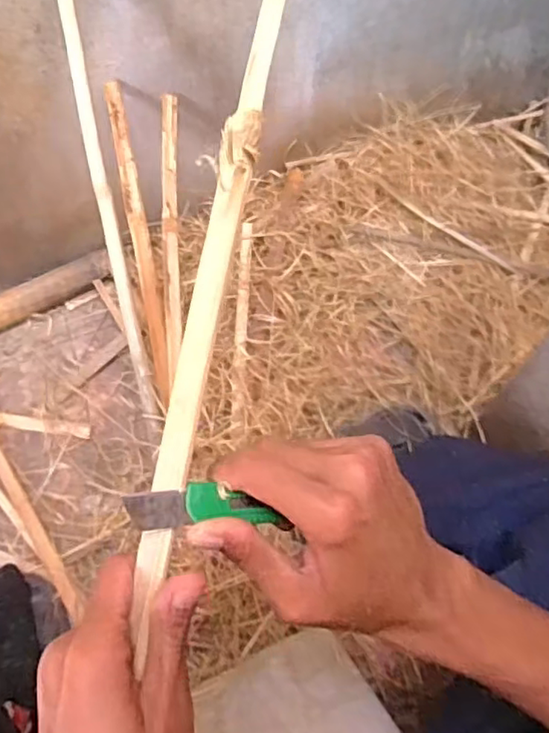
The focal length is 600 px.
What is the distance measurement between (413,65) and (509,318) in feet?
1.615

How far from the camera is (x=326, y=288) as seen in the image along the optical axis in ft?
3.659

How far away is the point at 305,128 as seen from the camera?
105.8cm

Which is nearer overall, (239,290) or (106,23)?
(106,23)

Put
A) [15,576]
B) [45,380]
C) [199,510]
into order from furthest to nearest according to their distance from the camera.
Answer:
[45,380], [15,576], [199,510]

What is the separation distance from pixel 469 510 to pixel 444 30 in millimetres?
838

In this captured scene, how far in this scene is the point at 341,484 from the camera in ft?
1.097

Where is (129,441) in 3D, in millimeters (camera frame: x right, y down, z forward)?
(-249, 118, 1047)

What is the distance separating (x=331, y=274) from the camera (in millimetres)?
1118

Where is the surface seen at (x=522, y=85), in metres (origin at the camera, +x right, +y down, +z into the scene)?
(0.521, -0.591, 1.223)

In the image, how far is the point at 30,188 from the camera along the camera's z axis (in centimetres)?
93.2

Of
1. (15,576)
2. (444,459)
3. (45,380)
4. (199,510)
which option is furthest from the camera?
(45,380)

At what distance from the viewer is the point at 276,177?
1.124 metres

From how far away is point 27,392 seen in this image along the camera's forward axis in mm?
1074

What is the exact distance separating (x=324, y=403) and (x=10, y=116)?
673 millimetres

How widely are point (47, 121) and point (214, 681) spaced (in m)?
0.781

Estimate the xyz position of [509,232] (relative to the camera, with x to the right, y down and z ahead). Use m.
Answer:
(0.426, -0.254, 1.129)

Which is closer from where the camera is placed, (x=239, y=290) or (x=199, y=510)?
(x=199, y=510)

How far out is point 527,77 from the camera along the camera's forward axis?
120.8 centimetres

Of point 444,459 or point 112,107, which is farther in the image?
point 112,107

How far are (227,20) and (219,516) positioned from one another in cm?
76.6

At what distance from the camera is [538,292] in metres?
1.099

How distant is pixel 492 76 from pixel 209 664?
1.126 m
